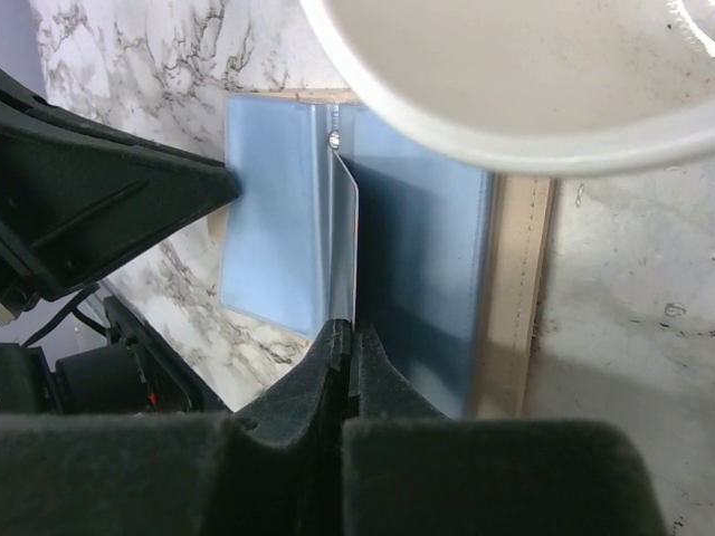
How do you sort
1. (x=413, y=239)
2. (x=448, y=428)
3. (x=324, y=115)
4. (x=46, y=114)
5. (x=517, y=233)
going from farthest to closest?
(x=46, y=114), (x=324, y=115), (x=413, y=239), (x=517, y=233), (x=448, y=428)

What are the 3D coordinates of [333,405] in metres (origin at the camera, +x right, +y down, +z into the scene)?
(-0.004, 0.024, 0.084)

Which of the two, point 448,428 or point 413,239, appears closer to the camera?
point 448,428

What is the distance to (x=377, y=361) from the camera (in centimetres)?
10.7

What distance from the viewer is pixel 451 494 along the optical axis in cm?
3.0

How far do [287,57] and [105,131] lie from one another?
0.08 metres

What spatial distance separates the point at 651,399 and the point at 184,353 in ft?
1.01

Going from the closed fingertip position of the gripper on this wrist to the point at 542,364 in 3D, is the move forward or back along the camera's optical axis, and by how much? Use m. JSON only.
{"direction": "back", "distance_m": 0.020}

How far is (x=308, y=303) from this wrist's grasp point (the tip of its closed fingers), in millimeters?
52

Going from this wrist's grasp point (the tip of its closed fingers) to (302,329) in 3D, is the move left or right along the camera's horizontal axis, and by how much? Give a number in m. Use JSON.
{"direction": "left", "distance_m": 0.022}

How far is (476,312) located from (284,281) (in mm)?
94

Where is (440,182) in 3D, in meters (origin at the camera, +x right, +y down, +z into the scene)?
(0.024, -0.024, 0.136)

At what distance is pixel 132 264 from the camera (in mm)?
402

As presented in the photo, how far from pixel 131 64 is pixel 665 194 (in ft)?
1.03

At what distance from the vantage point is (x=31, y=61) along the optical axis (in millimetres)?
521

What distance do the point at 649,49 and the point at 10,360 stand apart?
406 mm

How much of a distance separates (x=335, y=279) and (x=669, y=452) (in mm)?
113

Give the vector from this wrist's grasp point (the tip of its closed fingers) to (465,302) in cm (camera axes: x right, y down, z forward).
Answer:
(3.2, -1.0, -1.2)

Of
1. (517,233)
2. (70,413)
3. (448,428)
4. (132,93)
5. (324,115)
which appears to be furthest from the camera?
(70,413)

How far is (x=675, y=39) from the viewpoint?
9.2 centimetres

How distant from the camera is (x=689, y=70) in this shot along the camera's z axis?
9.1 centimetres

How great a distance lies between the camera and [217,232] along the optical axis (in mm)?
261

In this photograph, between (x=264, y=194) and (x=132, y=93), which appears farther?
(x=132, y=93)

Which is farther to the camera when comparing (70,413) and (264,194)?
(70,413)

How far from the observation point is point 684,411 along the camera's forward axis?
0.10m

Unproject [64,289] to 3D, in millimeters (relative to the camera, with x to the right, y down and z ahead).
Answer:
(-115, 9, 193)

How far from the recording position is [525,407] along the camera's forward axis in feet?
0.45
